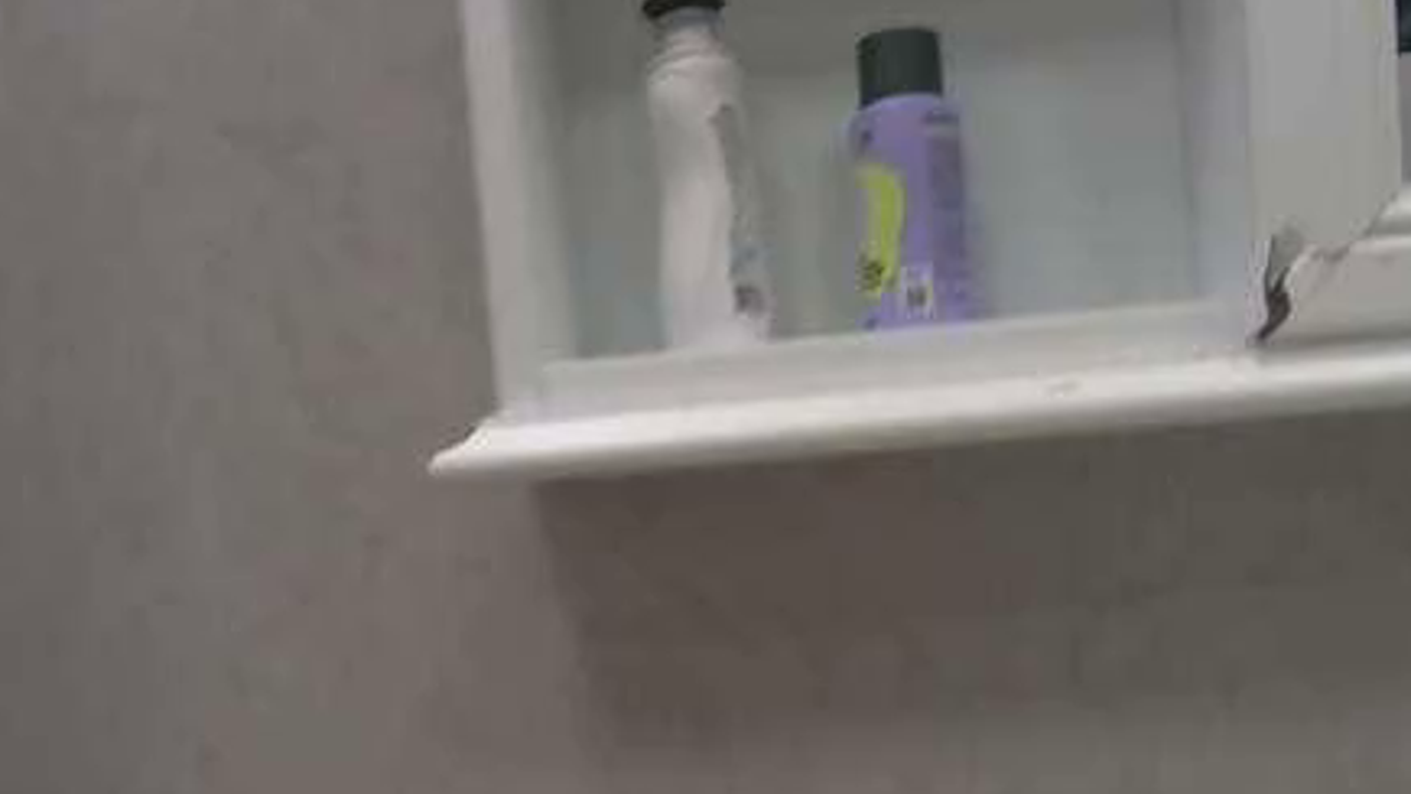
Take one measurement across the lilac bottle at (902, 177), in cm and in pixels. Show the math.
True size ≈ 4.1 cm
Endpoints: (858, 182), (965, 172)
Apparent size = √((965 - 858)² + (182 - 172)²) = 107 px
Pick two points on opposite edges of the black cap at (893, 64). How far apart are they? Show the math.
True size ≈ 3.1 cm
Endpoints: (859, 70), (940, 56)
Apparent size = √((940 - 859)² + (70 - 56)²) = 82 px
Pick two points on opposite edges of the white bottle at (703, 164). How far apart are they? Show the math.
True size ≈ 3.6 cm
Endpoints: (656, 169), (750, 161)
Apparent size = √((750 - 656)² + (169 - 161)²) = 94 px
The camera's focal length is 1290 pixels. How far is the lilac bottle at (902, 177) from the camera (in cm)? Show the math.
Distance from the camera = focal length · true size / apparent size = 1290 · 4.1 / 107 = 49.4 cm
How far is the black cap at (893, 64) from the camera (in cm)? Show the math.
Distance from the camera = focal length · true size / apparent size = 1290 · 3.1 / 82 = 48.8 cm
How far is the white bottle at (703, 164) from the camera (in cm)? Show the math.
Distance from the camera = focal length · true size / apparent size = 1290 · 3.6 / 94 = 49.4 cm
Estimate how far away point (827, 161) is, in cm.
53.6
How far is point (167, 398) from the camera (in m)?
0.572
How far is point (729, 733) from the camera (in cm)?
56.1
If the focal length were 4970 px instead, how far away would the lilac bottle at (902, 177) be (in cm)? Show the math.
Distance from the camera = focal length · true size / apparent size = 4970 · 4.1 / 107 = 190.4 cm
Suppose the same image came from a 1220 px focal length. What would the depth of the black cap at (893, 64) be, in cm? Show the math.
Distance from the camera = focal length · true size / apparent size = 1220 · 3.1 / 82 = 46.1 cm
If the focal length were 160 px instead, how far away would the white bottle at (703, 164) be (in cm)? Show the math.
Distance from the camera = focal length · true size / apparent size = 160 · 3.6 / 94 = 6.1 cm
